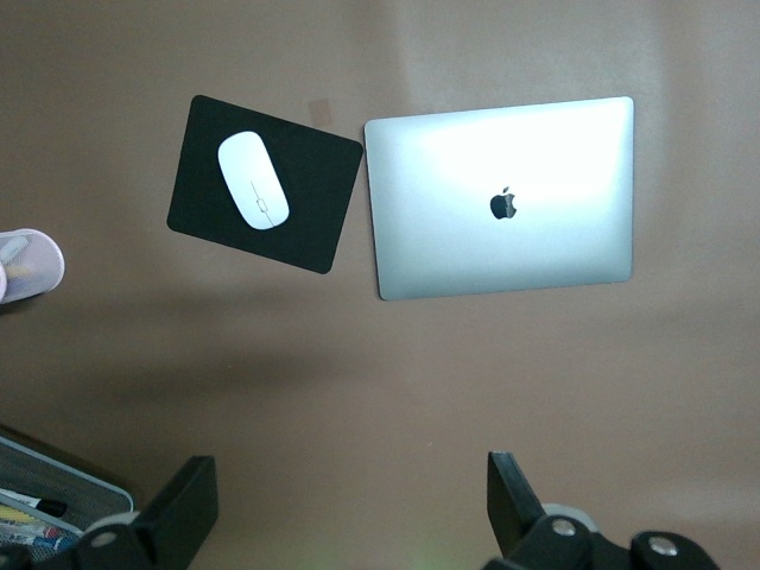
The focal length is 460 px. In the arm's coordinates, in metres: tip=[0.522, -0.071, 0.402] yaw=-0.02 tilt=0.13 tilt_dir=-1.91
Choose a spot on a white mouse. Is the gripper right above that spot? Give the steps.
White mouse: pixel (249, 172)
Spot straight below the gripper: (388, 270)
Error right in the picture ≈ -0.154 m
Error up in the picture ≈ 0.118 m
Picture right, in the arm's axes = (cos(yaw), sin(yaw)) = (cos(-0.02), sin(-0.02)) = (1.000, -0.020)
Picture up, in the arm's axes = (-sin(yaw), cos(yaw)) = (0.020, 1.000)
Move = error right × picture right + error up × picture up = -0.154 × (1.000, -0.020) + 0.118 × (0.020, 1.000) = (-0.152, 0.121) m
New position = tip + move = (0.522, -0.071) + (-0.152, 0.121) = (0.370, 0.050) m
Length of the move = √((-0.152)² + 0.121²) = 0.194 m
Lined up (within 0.02 m)? 0.194 ≥ 0.02, so no
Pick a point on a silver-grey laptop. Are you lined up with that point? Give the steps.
Silver-grey laptop: pixel (494, 201)
Spot straight below the gripper: (388, 270)
Error right in the picture ≈ 0.124 m
Error up in the picture ≈ 0.080 m
Picture right, in the arm's axes = (cos(yaw), sin(yaw)) = (cos(-0.02), sin(-0.02)) = (1.000, -0.020)
Picture up, in the arm's axes = (-sin(yaw), cos(yaw)) = (0.020, 1.000)
Move = error right × picture right + error up × picture up = 0.124 × (1.000, -0.020) + 0.080 × (0.020, 1.000) = (0.126, 0.078) m
New position = tip + move = (0.522, -0.071) + (0.126, 0.078) = (0.648, 0.007) m
Length of the move = √(0.126² + 0.078²) = 0.148 m
Lined up (within 0.02 m)? 0.148 ≥ 0.02, so no
